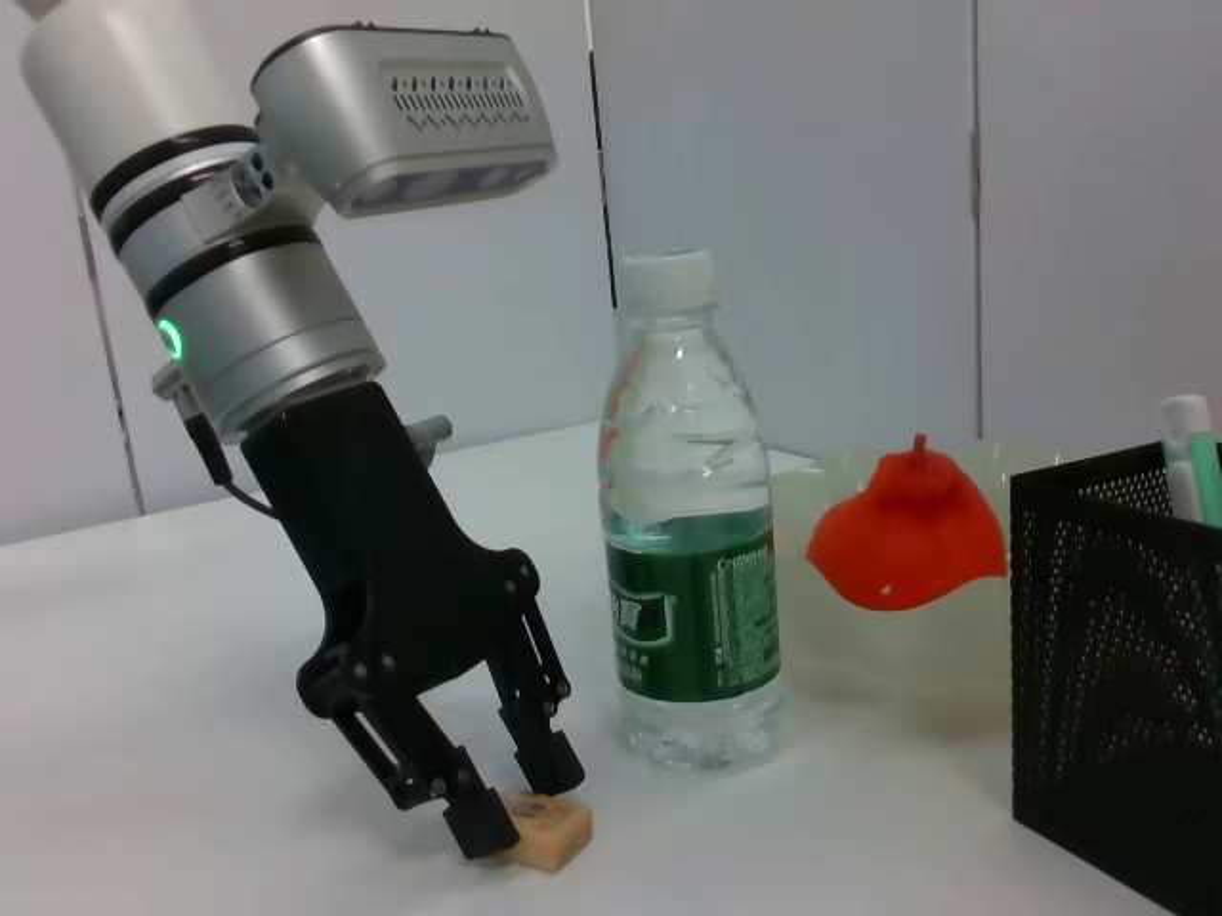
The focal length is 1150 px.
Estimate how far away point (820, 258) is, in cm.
78.2
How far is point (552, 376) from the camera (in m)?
1.01
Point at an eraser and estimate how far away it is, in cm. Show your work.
Location: (547, 834)
Endpoints: (547, 871), (549, 796)
Apparent span = √((549 - 547)² + (871 - 796)²) = 75 px
True span ≈ 2.4 cm
Distance = focal length × true span / apparent span = 1150 × 2.4 / 75 = 36.8 cm
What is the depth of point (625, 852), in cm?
36.2
